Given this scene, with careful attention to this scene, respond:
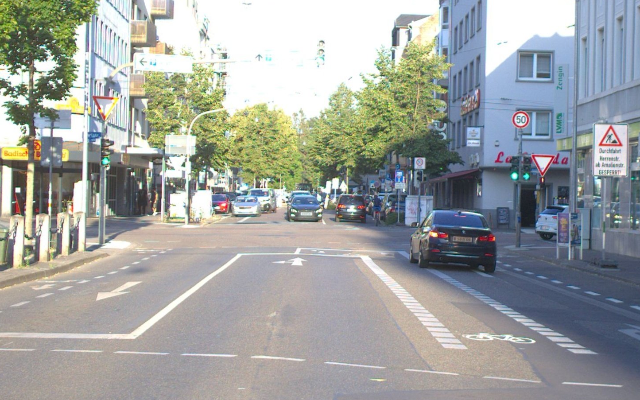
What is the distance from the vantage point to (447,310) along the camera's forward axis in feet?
69.0

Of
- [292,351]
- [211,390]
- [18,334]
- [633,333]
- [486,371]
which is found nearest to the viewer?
[211,390]

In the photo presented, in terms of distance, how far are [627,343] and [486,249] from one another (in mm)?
17166

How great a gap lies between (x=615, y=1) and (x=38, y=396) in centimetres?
3918

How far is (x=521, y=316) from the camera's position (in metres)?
21.0

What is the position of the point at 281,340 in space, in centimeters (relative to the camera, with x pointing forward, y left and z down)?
(1542, 40, 142)

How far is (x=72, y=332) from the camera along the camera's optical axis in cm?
1665

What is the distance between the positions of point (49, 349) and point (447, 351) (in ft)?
12.9

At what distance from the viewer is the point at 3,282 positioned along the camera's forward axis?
25295 millimetres

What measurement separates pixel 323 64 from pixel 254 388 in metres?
36.8

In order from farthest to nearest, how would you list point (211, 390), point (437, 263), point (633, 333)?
point (437, 263)
point (633, 333)
point (211, 390)

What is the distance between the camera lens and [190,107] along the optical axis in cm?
7866

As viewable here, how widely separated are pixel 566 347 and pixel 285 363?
435 cm

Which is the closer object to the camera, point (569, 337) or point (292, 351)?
point (292, 351)

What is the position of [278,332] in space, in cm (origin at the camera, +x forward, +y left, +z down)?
(1647, 45, 143)

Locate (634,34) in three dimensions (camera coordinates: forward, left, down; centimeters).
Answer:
(4577, -950, -496)

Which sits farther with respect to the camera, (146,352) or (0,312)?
(0,312)

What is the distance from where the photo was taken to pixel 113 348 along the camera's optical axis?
14.8m

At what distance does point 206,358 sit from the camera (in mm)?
13896

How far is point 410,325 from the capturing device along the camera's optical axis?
59.5 ft

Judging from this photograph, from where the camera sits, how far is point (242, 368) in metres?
12.9

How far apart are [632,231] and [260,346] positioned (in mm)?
30993

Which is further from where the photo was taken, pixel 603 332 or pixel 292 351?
pixel 603 332
